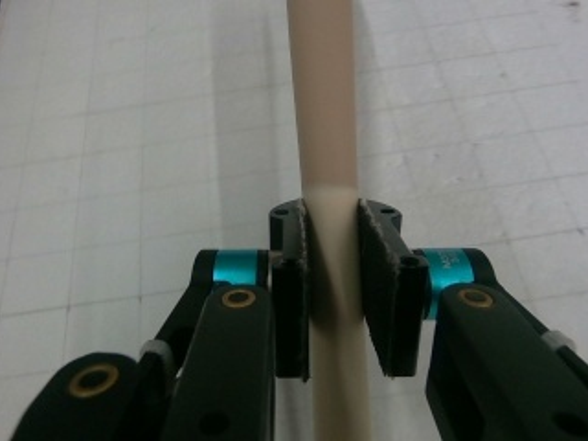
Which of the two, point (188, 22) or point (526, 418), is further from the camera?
point (188, 22)

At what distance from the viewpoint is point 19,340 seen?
12.2cm

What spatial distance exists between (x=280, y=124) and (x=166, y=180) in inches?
1.87

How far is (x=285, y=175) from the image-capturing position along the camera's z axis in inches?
5.62

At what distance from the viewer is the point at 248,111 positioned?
156mm

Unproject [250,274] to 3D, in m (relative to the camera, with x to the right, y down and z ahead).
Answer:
(-0.009, 0.011, 0.082)

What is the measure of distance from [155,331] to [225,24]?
13.4 cm

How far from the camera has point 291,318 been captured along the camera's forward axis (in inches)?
3.04

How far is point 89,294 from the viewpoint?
12.7cm

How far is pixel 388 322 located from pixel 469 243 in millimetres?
64

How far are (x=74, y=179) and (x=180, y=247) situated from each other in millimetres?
52

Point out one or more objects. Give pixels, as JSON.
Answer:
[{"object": "handle", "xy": [324, 111]}]

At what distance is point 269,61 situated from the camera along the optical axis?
167mm

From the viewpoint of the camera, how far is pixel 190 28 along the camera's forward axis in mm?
177

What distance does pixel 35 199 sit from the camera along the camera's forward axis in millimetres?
144

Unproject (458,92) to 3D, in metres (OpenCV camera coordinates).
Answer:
(0.064, -0.050, 0.155)

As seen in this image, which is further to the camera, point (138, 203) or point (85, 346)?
point (138, 203)

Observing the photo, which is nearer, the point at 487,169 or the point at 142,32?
the point at 487,169
